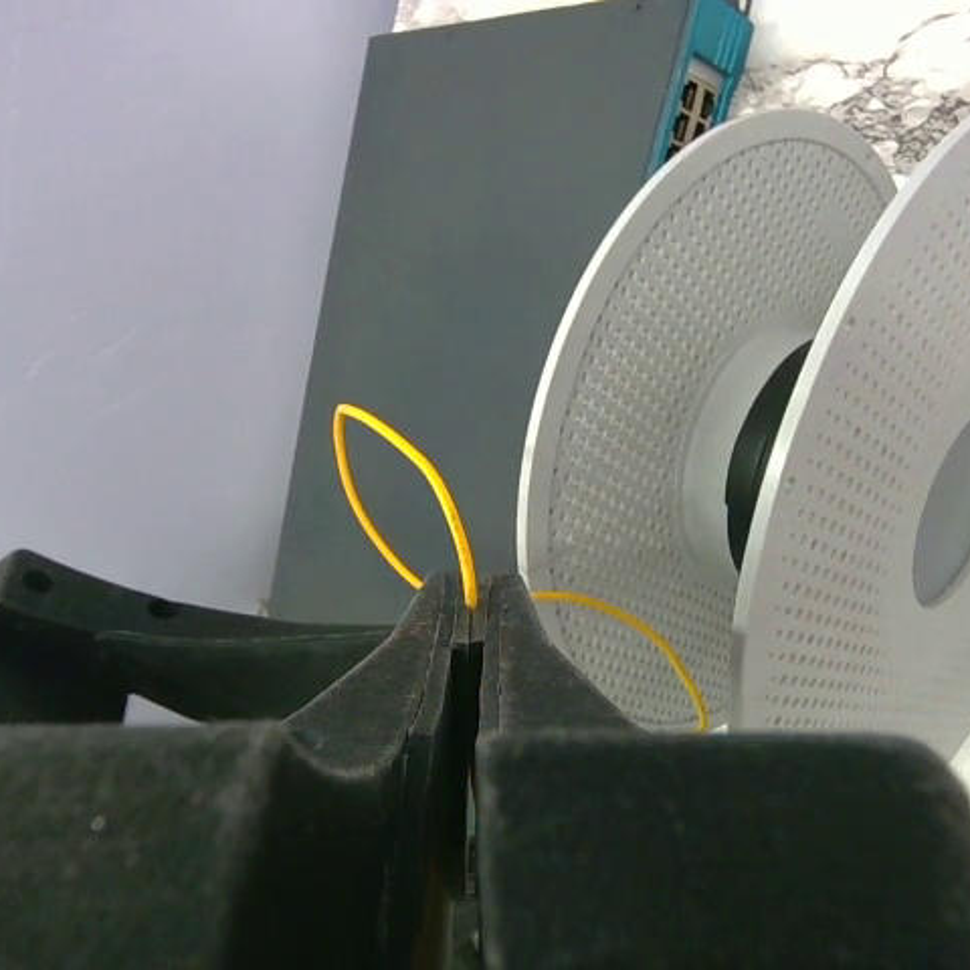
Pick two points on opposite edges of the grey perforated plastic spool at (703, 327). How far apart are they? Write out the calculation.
True size ≈ 13.7 cm
Edges: (616, 603), (772, 114)
Size in pixels = √((772 − 616)² + (603 − 114)²) = 513 px
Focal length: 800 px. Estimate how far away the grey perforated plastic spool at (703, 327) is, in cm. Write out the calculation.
Distance = focal length × true size ÷ size in pixels = 800 × 13.7 ÷ 513 = 21.4 cm
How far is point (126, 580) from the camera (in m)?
0.658
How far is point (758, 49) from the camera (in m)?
0.369
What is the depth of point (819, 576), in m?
0.159
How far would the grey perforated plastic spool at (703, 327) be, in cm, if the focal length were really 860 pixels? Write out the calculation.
Distance = focal length × true size ÷ size in pixels = 860 × 13.7 ÷ 513 = 23.0 cm
